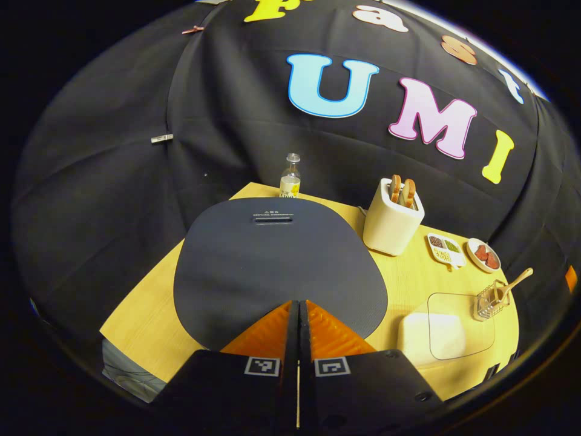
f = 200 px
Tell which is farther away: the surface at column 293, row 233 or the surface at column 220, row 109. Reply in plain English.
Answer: The surface at column 220, row 109, it's more distant.
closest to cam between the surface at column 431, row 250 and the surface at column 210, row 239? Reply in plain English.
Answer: The surface at column 210, row 239 is closer.
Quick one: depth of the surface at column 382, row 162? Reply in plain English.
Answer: About 24.4 inches.
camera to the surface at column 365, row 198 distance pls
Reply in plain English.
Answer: It's about 27.9 inches away.
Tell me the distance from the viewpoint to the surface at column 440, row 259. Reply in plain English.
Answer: Its depth is about 17.7 inches.
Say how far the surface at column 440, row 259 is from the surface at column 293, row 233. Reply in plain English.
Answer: 20.7 inches or so.
